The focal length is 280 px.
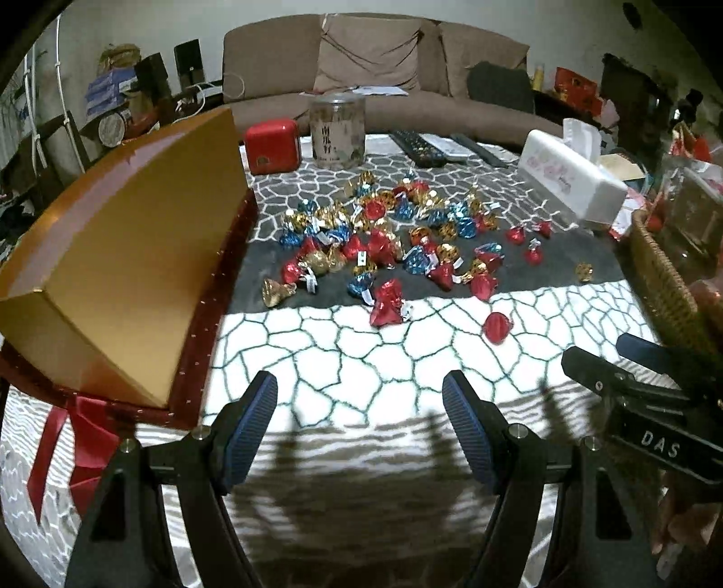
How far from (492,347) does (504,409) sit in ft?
0.159

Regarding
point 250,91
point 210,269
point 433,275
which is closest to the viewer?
point 210,269

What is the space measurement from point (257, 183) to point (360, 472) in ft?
1.254

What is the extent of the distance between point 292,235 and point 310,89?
4.401 feet

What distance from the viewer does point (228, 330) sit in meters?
0.197

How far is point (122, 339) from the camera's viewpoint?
90mm

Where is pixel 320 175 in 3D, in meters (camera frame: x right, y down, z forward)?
(-0.058, -0.183, 0.369)

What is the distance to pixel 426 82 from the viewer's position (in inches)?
42.74

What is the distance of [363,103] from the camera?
1.071ft

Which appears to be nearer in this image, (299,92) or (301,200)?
(301,200)

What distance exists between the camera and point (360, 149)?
37.2 cm

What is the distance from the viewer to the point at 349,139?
34.6 centimetres

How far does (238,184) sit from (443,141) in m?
0.395

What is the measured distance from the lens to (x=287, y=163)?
368 mm

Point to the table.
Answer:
(371,362)

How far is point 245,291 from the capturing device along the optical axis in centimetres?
22.4

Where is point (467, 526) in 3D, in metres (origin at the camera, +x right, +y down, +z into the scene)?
(0.060, 0.125, 0.110)

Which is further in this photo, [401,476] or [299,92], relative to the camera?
[299,92]
